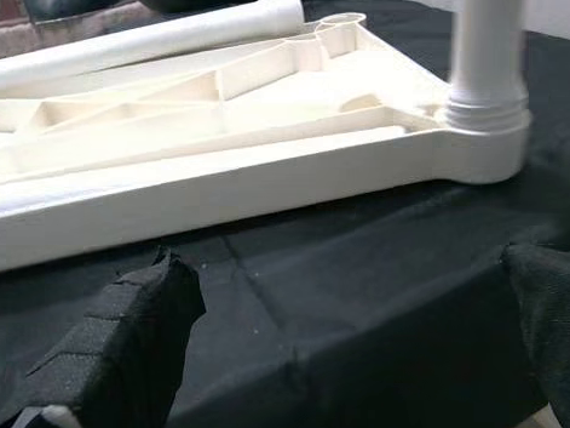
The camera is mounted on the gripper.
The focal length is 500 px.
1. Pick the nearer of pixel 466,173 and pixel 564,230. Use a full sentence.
Between pixel 466,173 and pixel 564,230, the lens is nearest to pixel 564,230.
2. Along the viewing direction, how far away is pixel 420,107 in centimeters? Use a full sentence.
The camera is separated from pixel 420,107 by 30.9 cm.
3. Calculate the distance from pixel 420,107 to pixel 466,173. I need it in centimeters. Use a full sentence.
The straight-line distance between pixel 420,107 and pixel 466,173 is 5.4 cm.
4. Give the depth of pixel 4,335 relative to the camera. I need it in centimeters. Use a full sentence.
In camera coordinates, pixel 4,335 has a depth of 25.1 cm.
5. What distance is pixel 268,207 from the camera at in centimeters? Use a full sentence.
As far as I can tell, pixel 268,207 is 28.1 cm from the camera.
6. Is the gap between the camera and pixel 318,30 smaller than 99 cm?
Yep
